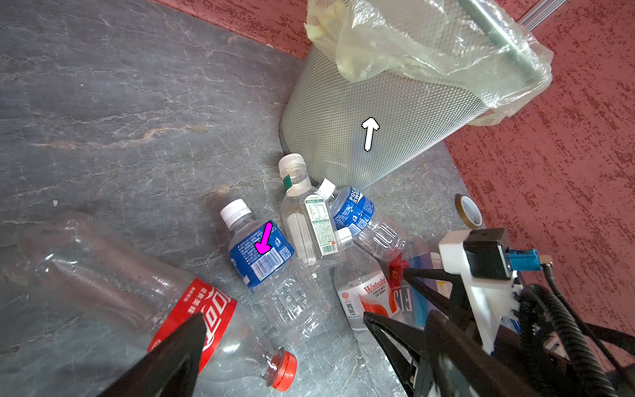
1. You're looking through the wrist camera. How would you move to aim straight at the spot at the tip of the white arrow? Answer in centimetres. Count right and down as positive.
7.0, -4.5
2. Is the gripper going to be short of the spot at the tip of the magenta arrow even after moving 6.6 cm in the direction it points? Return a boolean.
true
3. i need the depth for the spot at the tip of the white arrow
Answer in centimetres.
26.4
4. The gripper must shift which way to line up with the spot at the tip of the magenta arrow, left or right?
left
